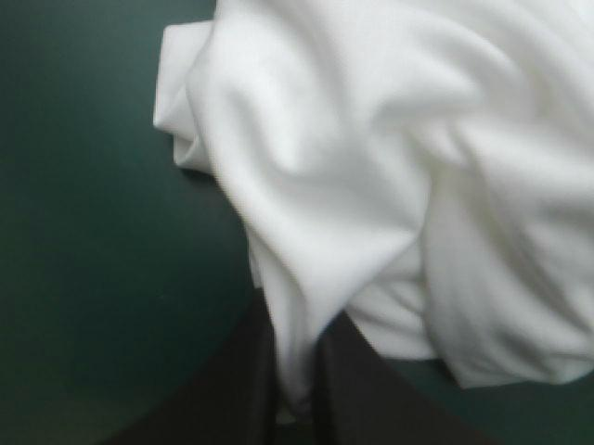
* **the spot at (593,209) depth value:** 9 cm
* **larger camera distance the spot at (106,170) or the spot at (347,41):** The spot at (106,170)
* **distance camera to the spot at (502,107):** 10 cm
